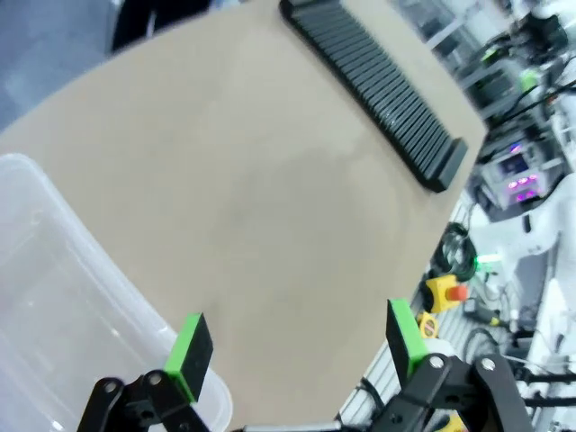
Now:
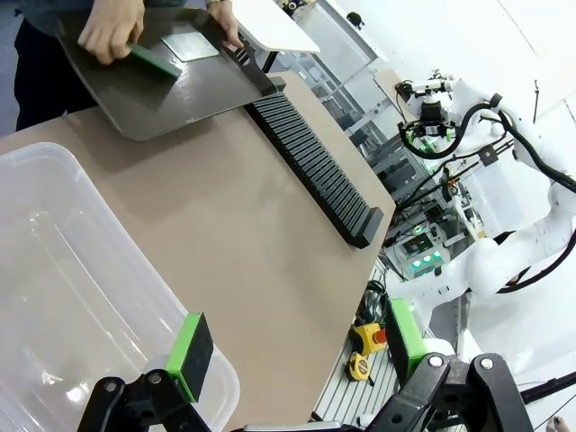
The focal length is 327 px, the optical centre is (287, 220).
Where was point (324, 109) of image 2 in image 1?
[401, 19]
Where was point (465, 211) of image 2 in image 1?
[563, 133]
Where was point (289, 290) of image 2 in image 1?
[337, 256]
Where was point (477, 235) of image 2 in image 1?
[574, 162]
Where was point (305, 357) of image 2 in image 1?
[349, 336]
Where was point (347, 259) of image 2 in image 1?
[419, 208]
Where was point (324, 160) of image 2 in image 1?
[394, 83]
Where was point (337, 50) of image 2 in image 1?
out of view
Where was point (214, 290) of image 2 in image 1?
[238, 267]
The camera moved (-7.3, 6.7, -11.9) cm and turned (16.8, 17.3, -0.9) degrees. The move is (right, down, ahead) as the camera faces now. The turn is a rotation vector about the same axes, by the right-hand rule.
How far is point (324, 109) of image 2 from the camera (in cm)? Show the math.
Same point in image 1: (401, 19)
Lens distortion: too large to triangulate
Depth by eye ≈ 105.5 cm
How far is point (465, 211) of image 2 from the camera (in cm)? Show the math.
Same point in image 1: (563, 133)
Lens distortion: too large to triangulate
Depth by eye ≈ 239.9 cm
